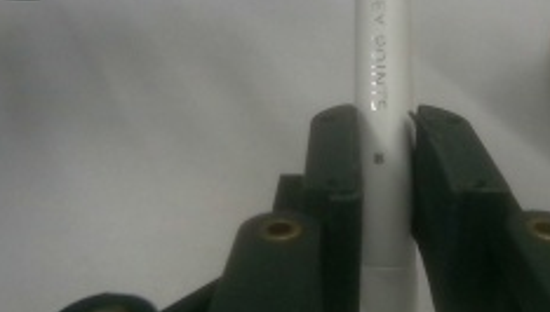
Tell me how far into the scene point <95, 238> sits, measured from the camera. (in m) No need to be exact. 0.19m
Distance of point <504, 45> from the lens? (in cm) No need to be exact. 22cm
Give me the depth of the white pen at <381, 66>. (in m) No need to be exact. 0.09m
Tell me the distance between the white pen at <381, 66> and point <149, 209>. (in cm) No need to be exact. 13cm
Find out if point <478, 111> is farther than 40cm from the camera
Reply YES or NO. NO
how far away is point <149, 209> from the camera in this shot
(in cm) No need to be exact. 19cm
